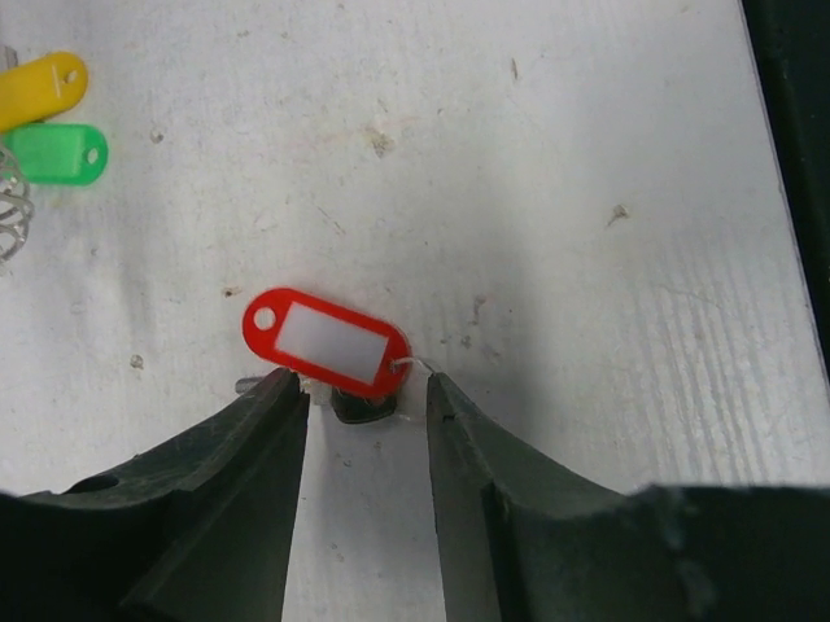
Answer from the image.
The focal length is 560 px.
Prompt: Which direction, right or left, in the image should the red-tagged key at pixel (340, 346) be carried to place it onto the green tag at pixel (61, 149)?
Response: left

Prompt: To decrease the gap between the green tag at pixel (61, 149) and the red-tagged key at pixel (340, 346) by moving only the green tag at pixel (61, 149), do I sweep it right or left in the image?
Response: right

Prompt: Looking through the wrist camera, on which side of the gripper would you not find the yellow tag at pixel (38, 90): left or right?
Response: right

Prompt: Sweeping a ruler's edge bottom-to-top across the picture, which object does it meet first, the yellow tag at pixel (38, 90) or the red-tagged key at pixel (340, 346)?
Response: the red-tagged key

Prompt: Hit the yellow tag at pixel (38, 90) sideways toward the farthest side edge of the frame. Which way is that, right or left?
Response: right

